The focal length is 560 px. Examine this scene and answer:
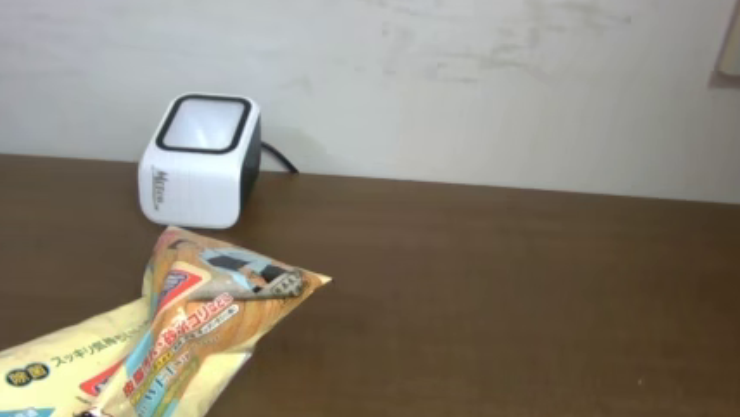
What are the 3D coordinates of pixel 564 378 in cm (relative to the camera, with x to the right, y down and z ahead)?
(12.6, 11.0, 35.5)

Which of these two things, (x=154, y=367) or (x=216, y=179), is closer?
(x=154, y=367)

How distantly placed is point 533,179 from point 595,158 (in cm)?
7.0

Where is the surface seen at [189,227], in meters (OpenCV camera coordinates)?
(-0.162, 0.018, 0.505)

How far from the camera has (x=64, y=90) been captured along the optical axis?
612mm

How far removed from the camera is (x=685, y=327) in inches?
16.15

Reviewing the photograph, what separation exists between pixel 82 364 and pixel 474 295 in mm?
274

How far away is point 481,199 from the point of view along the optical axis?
0.60 m

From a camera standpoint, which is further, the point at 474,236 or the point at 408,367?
the point at 474,236

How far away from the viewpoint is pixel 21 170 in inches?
23.69

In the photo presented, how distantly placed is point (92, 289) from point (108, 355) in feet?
0.38

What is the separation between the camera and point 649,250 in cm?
51.8

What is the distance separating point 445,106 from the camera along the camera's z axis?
601mm

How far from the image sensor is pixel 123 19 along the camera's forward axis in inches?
22.72

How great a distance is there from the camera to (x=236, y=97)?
0.56 metres

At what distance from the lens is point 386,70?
23.12 inches

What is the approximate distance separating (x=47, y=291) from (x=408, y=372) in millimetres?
272

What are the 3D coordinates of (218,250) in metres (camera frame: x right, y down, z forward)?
(-0.099, 0.028, 0.367)

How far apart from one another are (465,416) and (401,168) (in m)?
0.35

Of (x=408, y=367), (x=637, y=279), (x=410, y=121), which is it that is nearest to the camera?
(x=408, y=367)

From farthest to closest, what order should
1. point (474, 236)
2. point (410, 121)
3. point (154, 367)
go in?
point (410, 121) > point (474, 236) > point (154, 367)

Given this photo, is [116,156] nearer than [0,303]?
No

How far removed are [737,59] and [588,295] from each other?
31.8 centimetres
